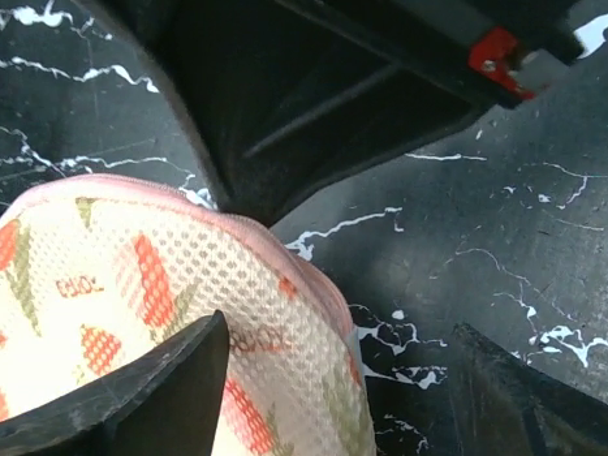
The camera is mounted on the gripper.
So how far away from us is the point at <25, 149> in this picture (centimeters)? Round it.

It's 29 cm away.

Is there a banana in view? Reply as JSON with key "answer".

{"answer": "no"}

Find the depth of the point at <408, 211>. Use centimeters. Round it.

Its depth is about 23 cm.

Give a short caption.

Patterned mesh item on a black marbled surface

Say whether the point at <314, 201> is located less than 10 cm from the camera that shot this. True or false?

False

The point at <556, 414> closer than the laundry bag seen at <125, 301>? True or false?

True

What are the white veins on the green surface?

The surface is black, with white marble-like veins.

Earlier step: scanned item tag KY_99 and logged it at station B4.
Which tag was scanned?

KY_99

